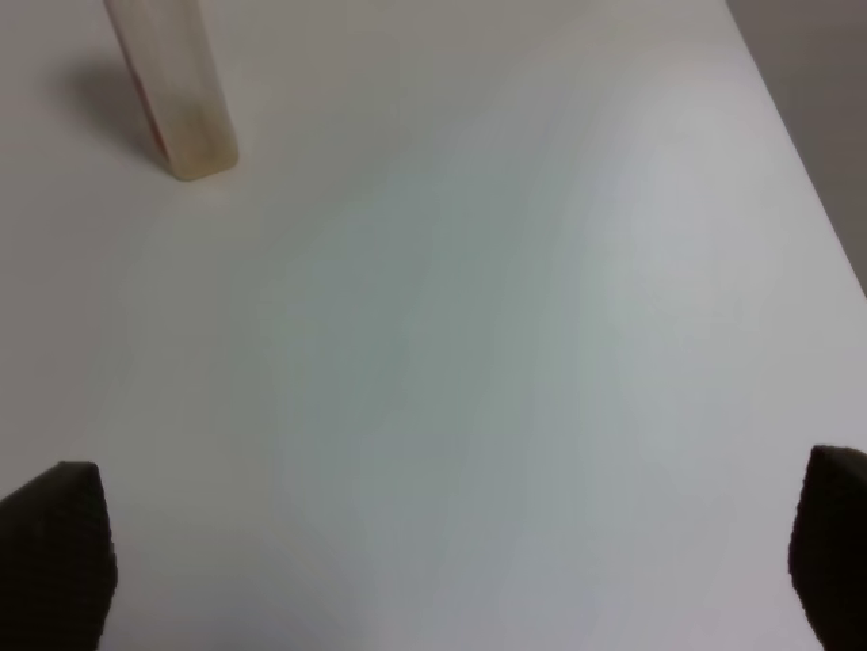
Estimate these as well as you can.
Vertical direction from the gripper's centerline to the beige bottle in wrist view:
Up
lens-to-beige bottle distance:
407 mm
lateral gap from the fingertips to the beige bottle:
137 mm to the left
